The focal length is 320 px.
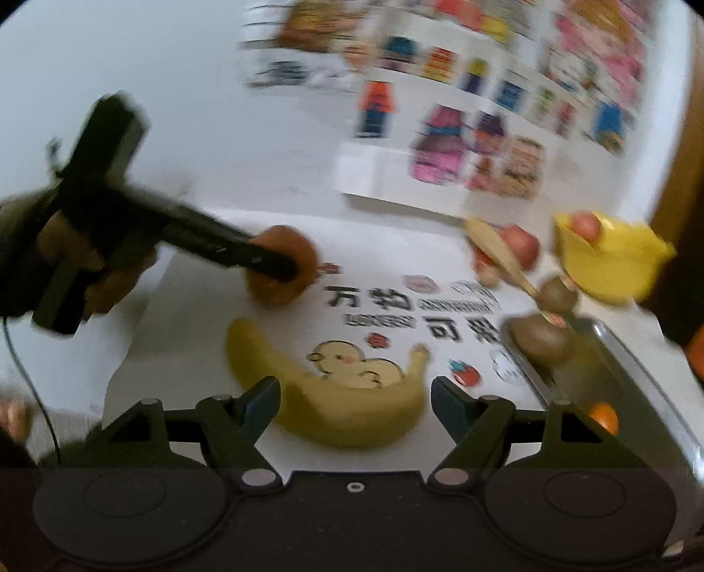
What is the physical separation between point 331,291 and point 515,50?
1.372 feet

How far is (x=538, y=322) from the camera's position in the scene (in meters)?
0.268

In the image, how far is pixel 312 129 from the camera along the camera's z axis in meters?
0.368

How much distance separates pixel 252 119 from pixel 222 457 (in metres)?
0.400

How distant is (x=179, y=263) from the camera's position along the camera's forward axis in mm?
313

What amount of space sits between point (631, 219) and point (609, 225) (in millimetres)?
104

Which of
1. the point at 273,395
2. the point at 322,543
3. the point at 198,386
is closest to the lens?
the point at 322,543

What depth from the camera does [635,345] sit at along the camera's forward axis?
0.356 meters

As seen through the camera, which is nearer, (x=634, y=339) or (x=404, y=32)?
(x=404, y=32)

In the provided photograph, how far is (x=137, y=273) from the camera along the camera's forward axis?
0.200 meters

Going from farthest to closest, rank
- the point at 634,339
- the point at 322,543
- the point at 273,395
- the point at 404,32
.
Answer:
the point at 634,339
the point at 404,32
the point at 273,395
the point at 322,543

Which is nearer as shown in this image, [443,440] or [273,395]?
[273,395]

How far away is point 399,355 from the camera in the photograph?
0.267m

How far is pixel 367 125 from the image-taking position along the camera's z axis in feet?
1.226

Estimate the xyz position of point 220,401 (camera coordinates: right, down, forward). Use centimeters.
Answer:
(-4.0, 2.9, 8.9)

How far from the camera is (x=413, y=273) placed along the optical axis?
0.374 m

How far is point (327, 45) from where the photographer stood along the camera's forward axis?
299mm

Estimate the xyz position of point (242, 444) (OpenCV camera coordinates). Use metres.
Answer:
(-0.026, 0.032, 0.067)

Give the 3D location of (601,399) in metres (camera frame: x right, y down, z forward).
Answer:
(0.247, 0.096, 0.252)

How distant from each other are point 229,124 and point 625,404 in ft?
1.843

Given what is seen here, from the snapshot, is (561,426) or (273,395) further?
(273,395)

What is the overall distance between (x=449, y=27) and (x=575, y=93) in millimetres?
239

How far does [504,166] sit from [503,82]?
13.0cm
